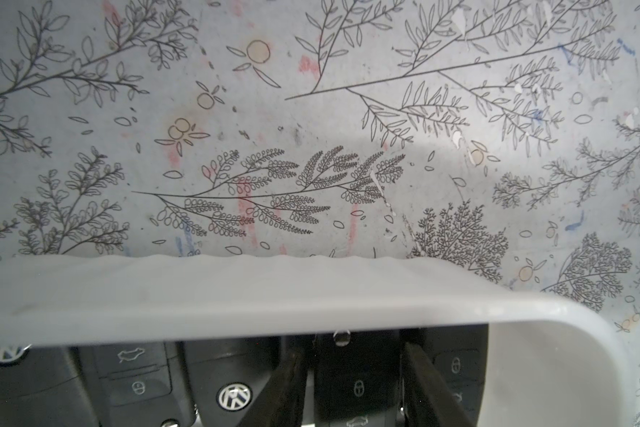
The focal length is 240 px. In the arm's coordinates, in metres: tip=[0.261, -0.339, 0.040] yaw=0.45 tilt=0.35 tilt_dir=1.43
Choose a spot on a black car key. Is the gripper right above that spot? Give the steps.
Black car key: at (357, 387)
Where the gripper would land: (351, 356)
Error right in the image ≈ 0.001 m
Error up in the image ≈ -0.006 m
Image right, in the arm's axes = (cos(yaw), sin(yaw)) = (cos(0.45), sin(0.45)) = (0.900, 0.435)
Image up, in the arm's axes = (-sin(yaw), cos(yaw)) = (-0.435, 0.900)
Move = error right × image right + error up × image up = 0.001 × (0.900, 0.435) + (-0.006) × (-0.435, 0.900) = (0.004, -0.005) m
New position = tip + move = (0.261, -0.339) + (0.004, -0.005) = (0.265, -0.344) m
Distance to move = √(0.004² + (-0.005)²) = 0.006 m
Lined up (within 0.02 m)? 0.006 < 0.02, so yes
